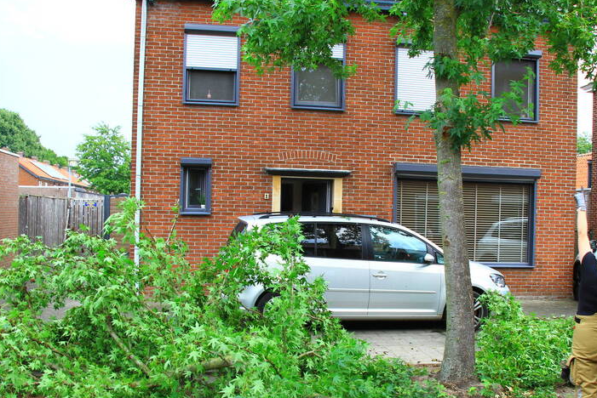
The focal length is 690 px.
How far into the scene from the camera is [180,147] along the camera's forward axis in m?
12.7

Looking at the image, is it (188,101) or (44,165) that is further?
(44,165)

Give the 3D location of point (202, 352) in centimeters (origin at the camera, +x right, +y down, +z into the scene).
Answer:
(-69, 110, 493)

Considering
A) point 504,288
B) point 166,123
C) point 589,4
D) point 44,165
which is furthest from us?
point 44,165

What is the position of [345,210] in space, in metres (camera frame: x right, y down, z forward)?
(0.89, 0.22, 13.03)

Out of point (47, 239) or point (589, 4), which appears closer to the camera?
point (589, 4)

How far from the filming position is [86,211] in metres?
17.6

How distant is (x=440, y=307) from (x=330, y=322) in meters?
3.85

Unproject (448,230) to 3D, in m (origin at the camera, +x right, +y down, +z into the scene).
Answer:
(1.46, 0.30, 6.60)

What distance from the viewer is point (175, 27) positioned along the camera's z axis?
12879 millimetres

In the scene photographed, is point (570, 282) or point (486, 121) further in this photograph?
point (570, 282)

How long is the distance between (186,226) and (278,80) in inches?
127

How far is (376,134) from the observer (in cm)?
1326

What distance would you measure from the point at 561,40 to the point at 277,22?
303 centimetres

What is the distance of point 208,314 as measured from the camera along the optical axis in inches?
235

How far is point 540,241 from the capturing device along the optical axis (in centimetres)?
1362

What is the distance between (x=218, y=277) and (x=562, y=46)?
451 cm

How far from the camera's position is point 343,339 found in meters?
6.18

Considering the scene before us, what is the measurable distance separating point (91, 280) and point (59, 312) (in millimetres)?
4830

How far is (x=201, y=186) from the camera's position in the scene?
12914mm

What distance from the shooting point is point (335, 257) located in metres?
9.60

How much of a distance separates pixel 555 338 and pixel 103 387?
451 cm

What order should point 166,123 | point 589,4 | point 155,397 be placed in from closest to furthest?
point 155,397 < point 589,4 < point 166,123
